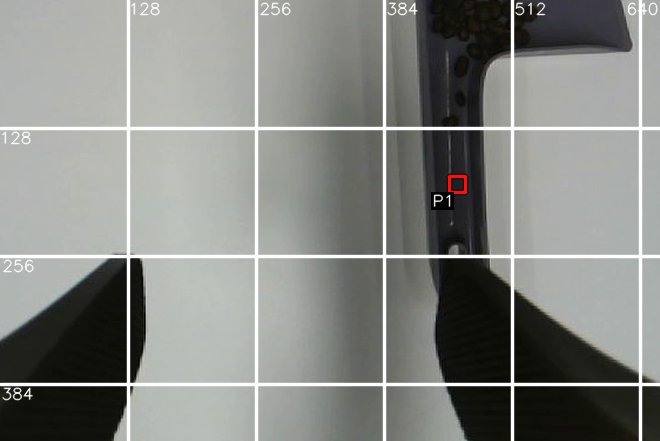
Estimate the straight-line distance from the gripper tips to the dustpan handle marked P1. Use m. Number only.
0.243
